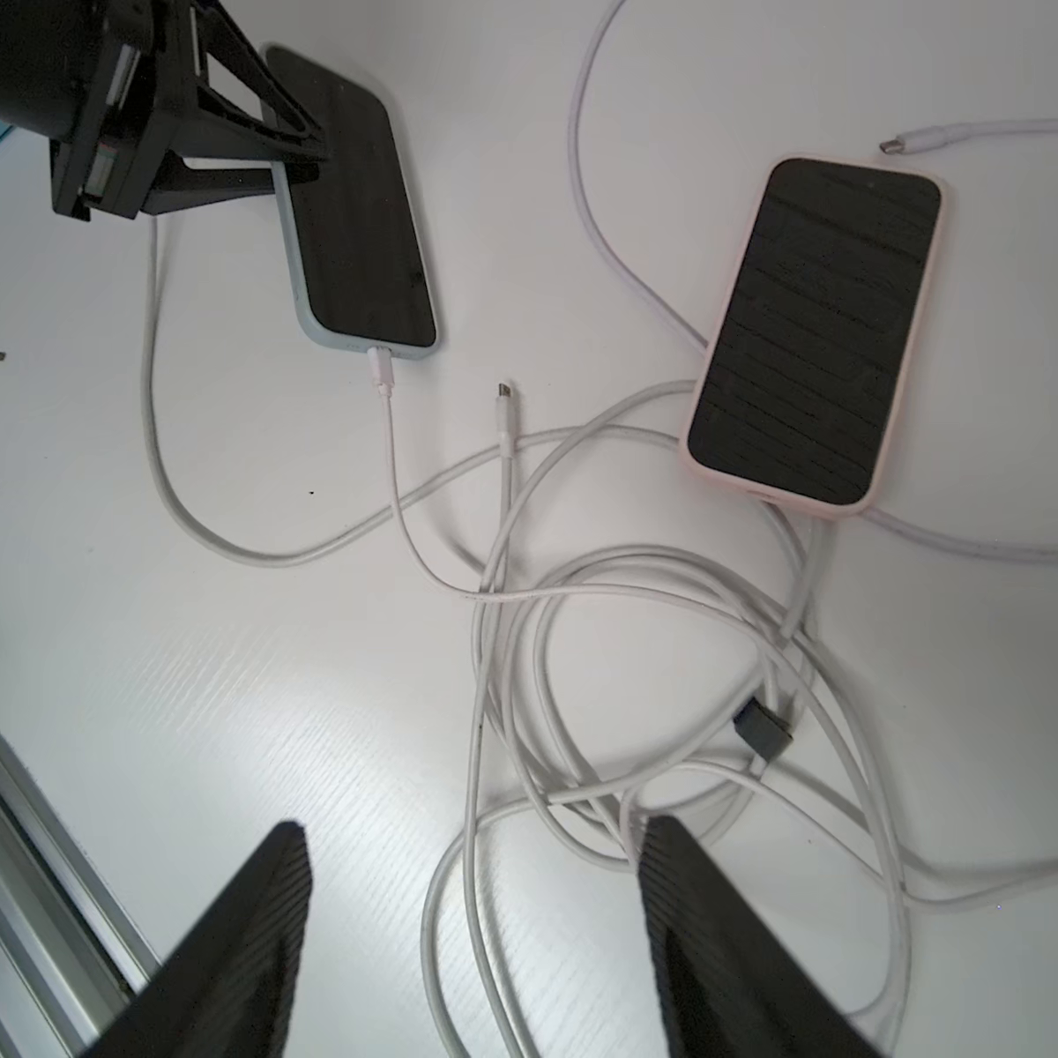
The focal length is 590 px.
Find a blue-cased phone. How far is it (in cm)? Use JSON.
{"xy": [364, 231], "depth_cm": 30.4}
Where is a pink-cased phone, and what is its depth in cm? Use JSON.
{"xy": [818, 337], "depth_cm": 25.7}
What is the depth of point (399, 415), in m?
0.31
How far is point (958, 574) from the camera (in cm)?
23.8
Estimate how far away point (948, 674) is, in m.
0.23
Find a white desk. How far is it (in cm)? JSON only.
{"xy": [122, 685], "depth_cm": 31.8}
